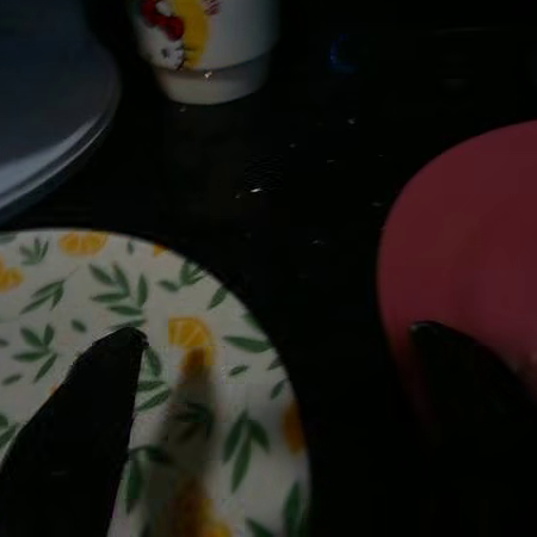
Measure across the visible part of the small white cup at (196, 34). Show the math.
Real span ≈ 7.7 cm
Edge pixels: (137, 34), (277, 34)
Apparent span = 277 − 137 = 140 px
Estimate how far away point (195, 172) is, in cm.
23.6
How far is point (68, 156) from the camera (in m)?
0.227
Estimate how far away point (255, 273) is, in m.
0.186
